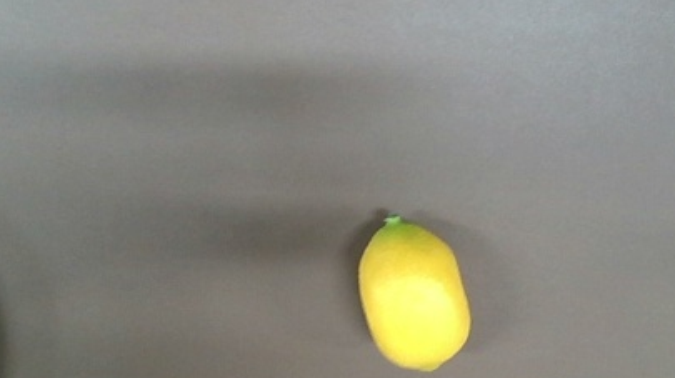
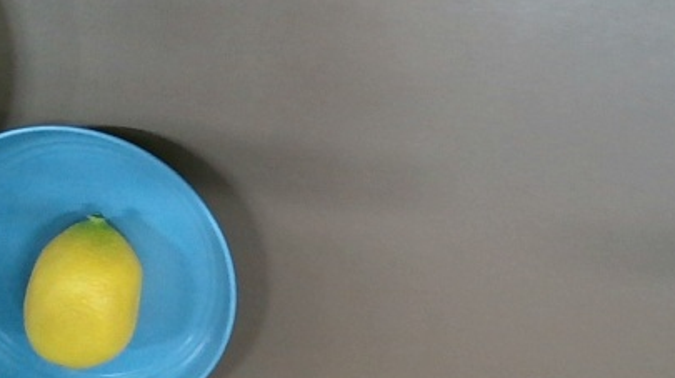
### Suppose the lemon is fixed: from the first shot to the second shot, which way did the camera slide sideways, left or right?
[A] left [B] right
B

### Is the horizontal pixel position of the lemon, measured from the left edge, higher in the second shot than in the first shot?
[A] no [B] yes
A

